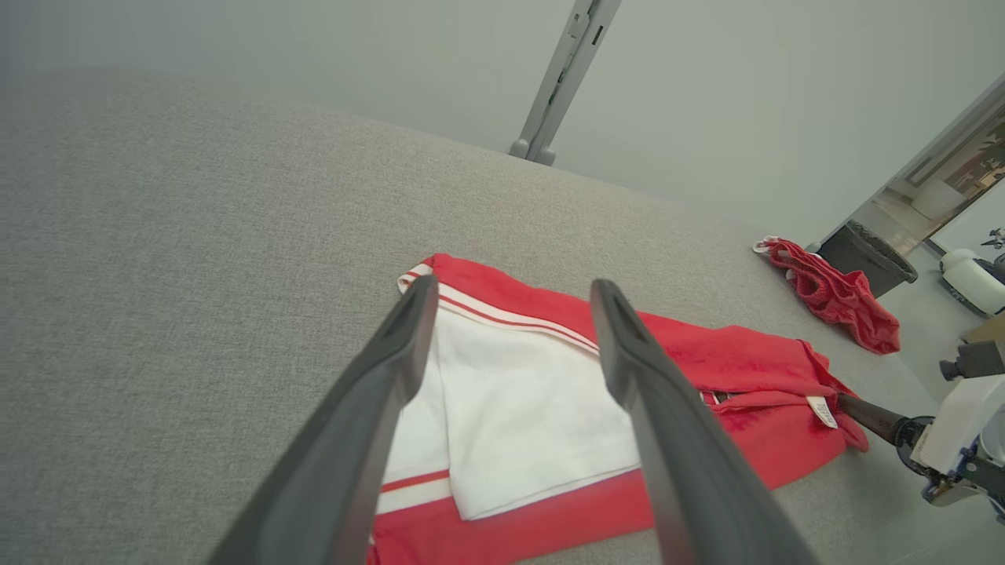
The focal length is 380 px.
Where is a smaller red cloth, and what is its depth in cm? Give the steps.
Pixel: (835, 293)
Endpoints: (815, 315), (842, 274)
Apparent span = sqrt((842 - 815)**2 + (315 - 274)**2) = 49 px
Real span ~ 6.0 cm
Depth = focal length * real span / apparent span = 380 * 6.0 / 49 = 46.5 cm
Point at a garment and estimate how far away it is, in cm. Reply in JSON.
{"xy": [514, 485], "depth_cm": 19.8}
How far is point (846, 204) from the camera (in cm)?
107.6
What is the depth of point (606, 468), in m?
0.223
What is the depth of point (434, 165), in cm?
39.5
